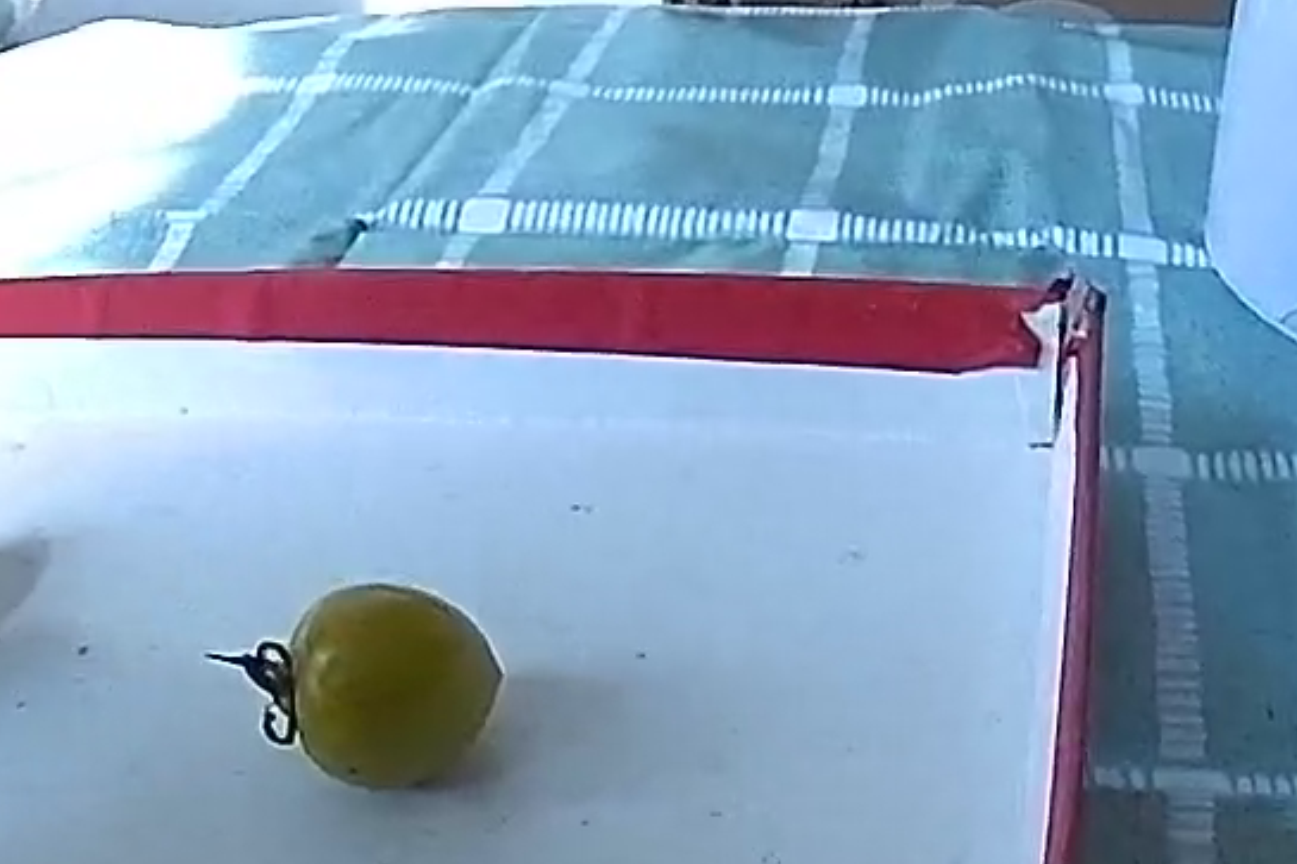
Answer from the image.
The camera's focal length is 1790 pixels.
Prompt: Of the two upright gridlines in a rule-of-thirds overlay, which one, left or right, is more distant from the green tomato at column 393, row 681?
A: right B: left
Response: A

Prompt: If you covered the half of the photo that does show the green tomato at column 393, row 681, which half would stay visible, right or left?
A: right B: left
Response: A

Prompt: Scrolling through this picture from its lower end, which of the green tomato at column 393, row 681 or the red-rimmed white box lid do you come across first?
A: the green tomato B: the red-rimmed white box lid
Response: A

